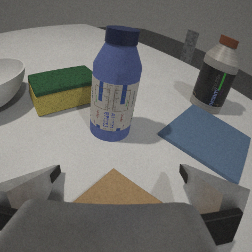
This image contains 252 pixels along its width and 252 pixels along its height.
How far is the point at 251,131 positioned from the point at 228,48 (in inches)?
5.64

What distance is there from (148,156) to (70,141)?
3.29 inches

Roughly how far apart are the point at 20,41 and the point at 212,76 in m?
0.577

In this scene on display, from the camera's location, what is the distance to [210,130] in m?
0.230

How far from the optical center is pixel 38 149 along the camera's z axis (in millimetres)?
168

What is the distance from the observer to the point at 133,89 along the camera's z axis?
16.2 centimetres

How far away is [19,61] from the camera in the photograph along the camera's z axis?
228 millimetres

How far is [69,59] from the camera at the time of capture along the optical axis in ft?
1.226

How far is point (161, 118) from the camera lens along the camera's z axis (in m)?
0.243

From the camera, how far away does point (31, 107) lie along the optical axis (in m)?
0.219

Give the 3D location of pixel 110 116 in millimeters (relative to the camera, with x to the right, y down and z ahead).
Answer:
(-15, -9, 173)

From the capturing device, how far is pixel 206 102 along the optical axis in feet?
0.876

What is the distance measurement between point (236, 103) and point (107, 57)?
1.041 ft

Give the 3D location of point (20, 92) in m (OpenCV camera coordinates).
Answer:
(-0.162, -0.052, 0.246)

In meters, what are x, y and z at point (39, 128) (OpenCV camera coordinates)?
(-0.099, 0.003, 0.192)

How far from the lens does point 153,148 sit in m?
0.195
